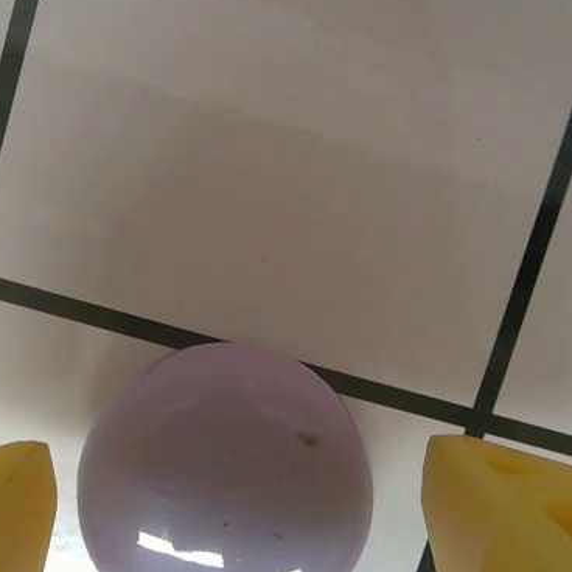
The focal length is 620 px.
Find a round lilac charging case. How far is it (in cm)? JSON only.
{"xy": [224, 477], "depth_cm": 9.3}
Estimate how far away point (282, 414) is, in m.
0.09
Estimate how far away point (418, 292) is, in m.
0.11
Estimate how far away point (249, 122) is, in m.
0.11
